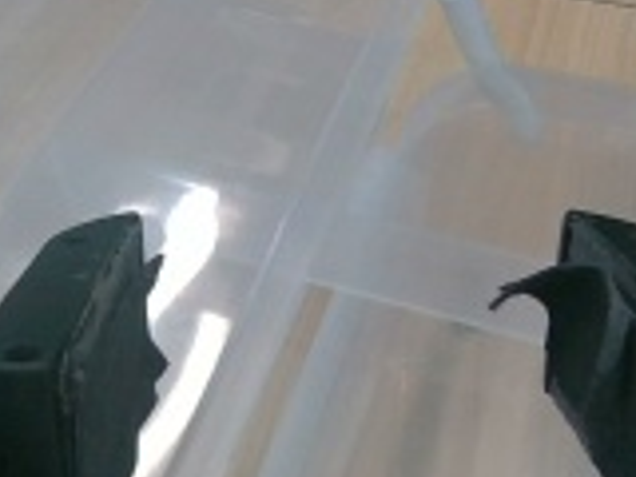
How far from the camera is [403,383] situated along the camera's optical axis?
13.22 inches

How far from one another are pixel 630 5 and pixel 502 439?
0.27m

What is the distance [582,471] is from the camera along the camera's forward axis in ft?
1.02

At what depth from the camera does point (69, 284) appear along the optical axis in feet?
0.30

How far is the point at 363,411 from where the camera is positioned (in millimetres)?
328

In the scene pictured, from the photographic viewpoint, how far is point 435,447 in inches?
12.54

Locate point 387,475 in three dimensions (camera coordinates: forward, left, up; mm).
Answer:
(312, -25, -87)

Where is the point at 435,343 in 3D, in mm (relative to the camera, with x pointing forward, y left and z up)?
(346, -47, -43)

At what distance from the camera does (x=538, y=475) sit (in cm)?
31.1

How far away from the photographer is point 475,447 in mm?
319

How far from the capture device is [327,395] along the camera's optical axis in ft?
1.09

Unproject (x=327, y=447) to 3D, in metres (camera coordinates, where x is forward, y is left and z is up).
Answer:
(0.318, -0.004, -0.078)

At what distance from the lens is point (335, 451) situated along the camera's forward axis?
317mm
